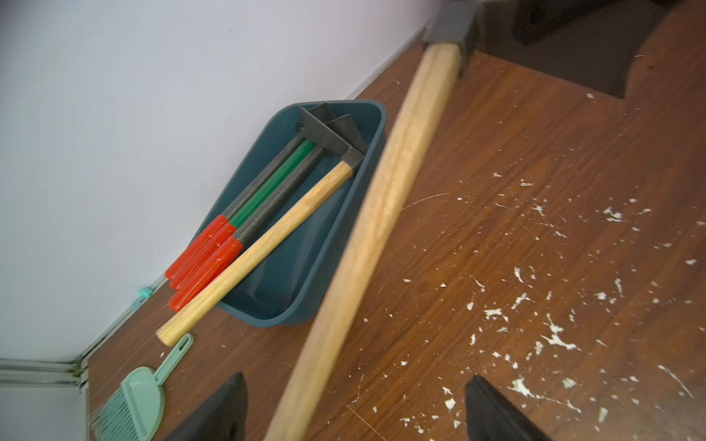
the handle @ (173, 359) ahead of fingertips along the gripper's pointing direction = 8.2 inches
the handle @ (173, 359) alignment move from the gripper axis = left: 11.3 inches and down: 9.7 inches
